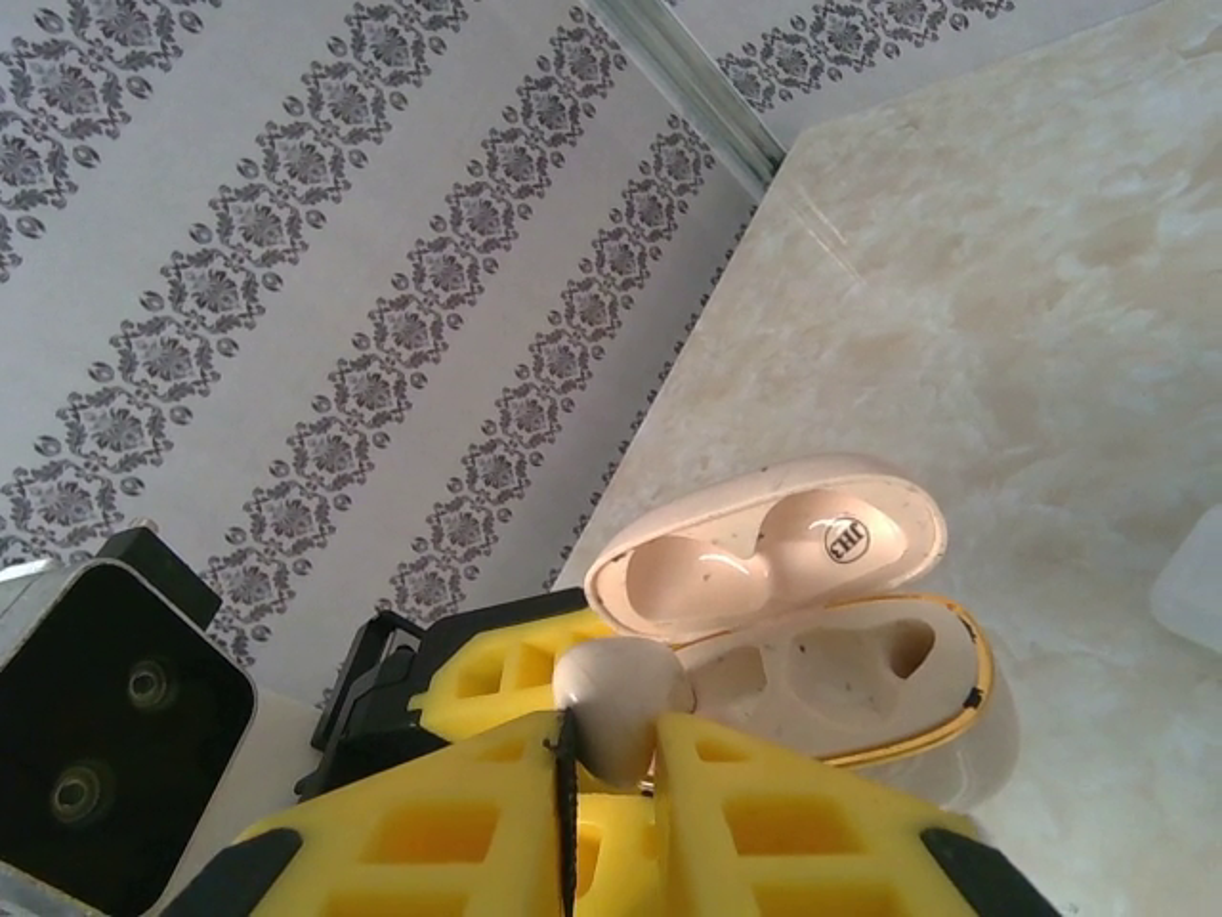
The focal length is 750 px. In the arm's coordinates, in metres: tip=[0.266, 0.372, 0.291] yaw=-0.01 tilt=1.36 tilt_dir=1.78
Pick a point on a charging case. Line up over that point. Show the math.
Charging case: pixel (766, 574)
Where the gripper would land: (616, 750)
Gap right in the picture: about 0.018 m
Gap up in the picture: about 0.024 m
Picture right, in the arm's axes = (cos(yaw), sin(yaw)) = (cos(-0.01), sin(-0.01)) = (1.000, -0.010)
Picture up, in the arm's axes = (-sin(yaw), cos(yaw)) = (0.010, 1.000)
Move = gap right * picture right + gap up * picture up = 0.018 * (1.000, -0.010) + 0.024 * (0.010, 1.000) = (0.018, 0.024) m
Goal = tip + move = (0.266, 0.372) + (0.018, 0.024) = (0.284, 0.396) m
Length of the move = sqrt(0.018^2 + 0.024^2) = 0.030 m
Already lined up (within 0.02 m)? 0.030 >= 0.02, so no
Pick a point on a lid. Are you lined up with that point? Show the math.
Lid: pixel (711, 574)
Where the gripper would land: (616, 750)
Gap right in the picture: about 0.012 m
Gap up in the picture: about 0.025 m
Picture right, in the arm's axes = (cos(yaw), sin(yaw)) = (cos(-0.01), sin(-0.01)) = (1.000, -0.010)
Picture up, in the arm's axes = (-sin(yaw), cos(yaw)) = (0.010, 1.000)
Move = gap right * picture right + gap up * picture up = 0.012 * (1.000, -0.010) + 0.025 * (0.010, 1.000) = (0.012, 0.025) m
Goal = tip + move = (0.266, 0.372) + (0.012, 0.025) = (0.278, 0.397) m
Length of the move = sqrt(0.012^2 + 0.025^2) = 0.028 m
Lined up (within 0.02 m)? 0.028 >= 0.02, so no
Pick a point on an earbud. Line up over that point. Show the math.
Earbud: pixel (617, 682)
Where the gripper would land: (616, 750)
Gap right in the picture: about 0.006 m
Gap up in the picture: about 0.005 m
Picture right, in the arm's axes = (cos(yaw), sin(yaw)) = (cos(-0.01), sin(-0.01)) = (1.000, -0.010)
Picture up, in the arm's axes = (-sin(yaw), cos(yaw)) = (0.010, 1.000)
Move = gap right * picture right + gap up * picture up = 0.006 * (1.000, -0.010) + 0.005 * (0.010, 1.000) = (0.006, 0.005) m
Goal = tip + move = (0.266, 0.372) + (0.006, 0.005) = (0.272, 0.377) m
Length of the move = sqrt(0.006^2 + 0.005^2) = 0.008 m
Already lined up (within 0.02 m)? 0.008 < 0.02, so yes
